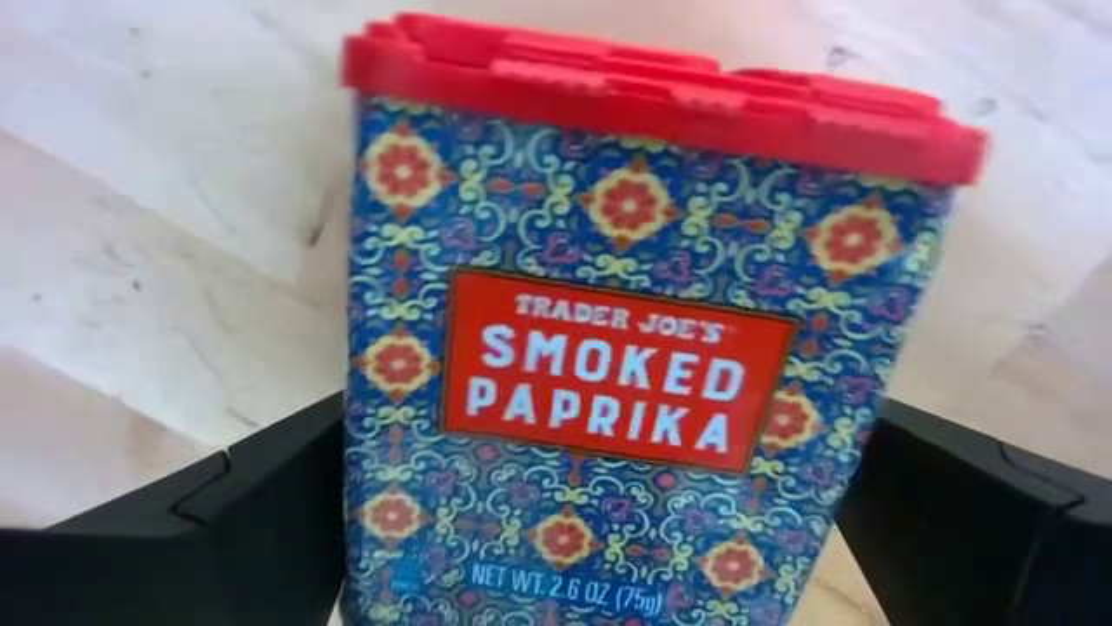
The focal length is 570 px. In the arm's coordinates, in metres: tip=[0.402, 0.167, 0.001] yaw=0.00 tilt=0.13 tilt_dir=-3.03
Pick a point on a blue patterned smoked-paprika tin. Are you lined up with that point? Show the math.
Blue patterned smoked-paprika tin: at (643, 364)
Spot straight below the gripper: (607, 406)
Error right in the picture ≈ 0.005 m
Error up in the picture ≈ 0.029 m
Picture right, in the arm's axes = (cos(yaw), sin(yaw)) = (cos(0.00), sin(0.00)) = (1.000, 0.000)
Picture up, in the arm's axes = (-sin(yaw), cos(yaw)) = (0.000, 1.000)
Move = error right × picture right + error up × picture up = 0.005 × (1.000, 0.000) + 0.029 × (0.000, 1.000) = (0.005, 0.029) m
Target = tip + move = (0.402, 0.167) + (0.005, 0.029) = (0.407, 0.196) m
Length of the move = √(0.005² + 0.029²) = 0.029 m
Lined up (within 0.02 m)? 0.029 ≥ 0.02, so no
